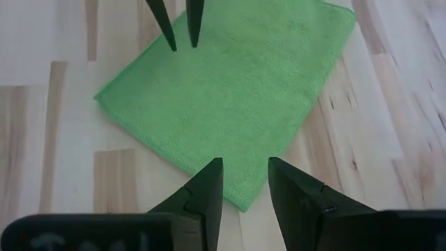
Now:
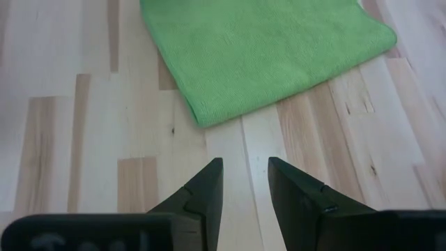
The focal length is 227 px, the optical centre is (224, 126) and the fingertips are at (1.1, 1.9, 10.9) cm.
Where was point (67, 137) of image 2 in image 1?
[41, 128]
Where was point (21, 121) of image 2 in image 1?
out of view
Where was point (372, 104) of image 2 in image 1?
[355, 100]
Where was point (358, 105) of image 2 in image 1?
[342, 100]
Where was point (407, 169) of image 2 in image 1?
[386, 163]
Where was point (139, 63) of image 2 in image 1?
[118, 52]
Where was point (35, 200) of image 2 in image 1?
[4, 199]
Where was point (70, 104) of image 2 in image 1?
[44, 93]
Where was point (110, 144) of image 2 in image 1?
[86, 136]
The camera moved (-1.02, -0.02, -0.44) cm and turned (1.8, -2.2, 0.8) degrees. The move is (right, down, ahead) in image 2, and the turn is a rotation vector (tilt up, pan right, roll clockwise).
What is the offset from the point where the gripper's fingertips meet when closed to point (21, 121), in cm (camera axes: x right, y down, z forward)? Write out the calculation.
In image 1: out of view, so can't triangulate
Estimated depth ≈ 22.2 cm
Right of the camera ≈ -20.1 cm
Down from the camera ≈ -0.5 cm
From the fingertips = (right, down, depth) - fingertips = (-20.1, -0.5, 22.2) - (1.1, 1.9, 10.9) = (-21.2, -2.4, 11.3) cm
Between the fingers? no
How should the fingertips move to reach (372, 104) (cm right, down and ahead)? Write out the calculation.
In image 1: (355, 100)
Lens distortion: small
Corrected for the turn = (355, 100) rotated by (-1.8, 2.2, -0.8) degrees = (366, 105)
Shift in x = 366 - 372 = -6 px, too small to triangulate
Estimated depth ≈ 28.6 cm
Right of the camera ≈ 18.9 cm
Down from the camera ≈ -2.7 cm
From the fingertips = (right, down, depth) - fingertips = (18.9, -2.7, 28.6) - (1.1, 1.9, 10.9) = (17.8, -4.6, 17.7) cm
Between the fingers? no
